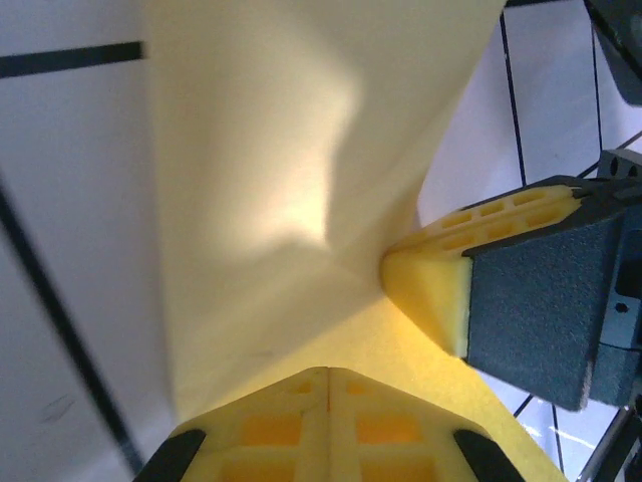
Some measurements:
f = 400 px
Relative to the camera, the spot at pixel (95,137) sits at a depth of 8.8 cm.
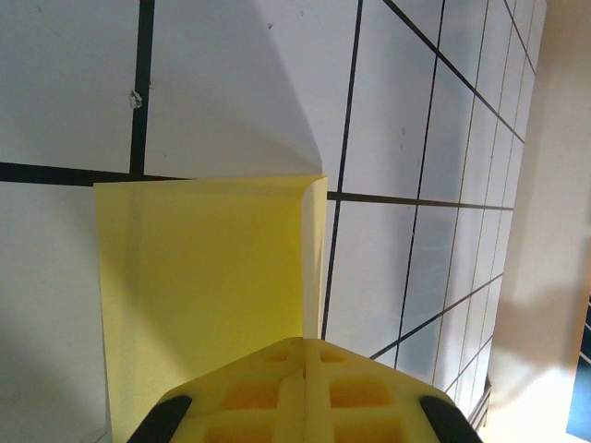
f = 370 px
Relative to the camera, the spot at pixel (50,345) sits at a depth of 8.7 cm.
